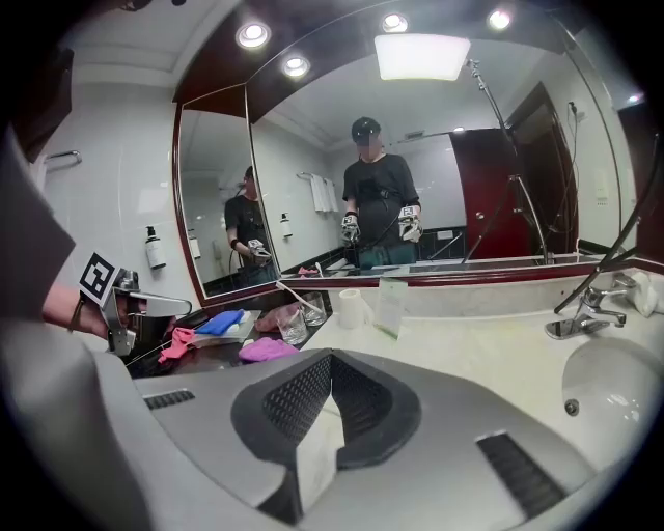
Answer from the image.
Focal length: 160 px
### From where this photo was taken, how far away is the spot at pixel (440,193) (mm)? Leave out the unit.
1750

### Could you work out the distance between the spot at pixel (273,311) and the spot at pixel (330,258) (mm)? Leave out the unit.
1106

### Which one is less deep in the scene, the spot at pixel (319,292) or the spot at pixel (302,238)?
spot at pixel (319,292)

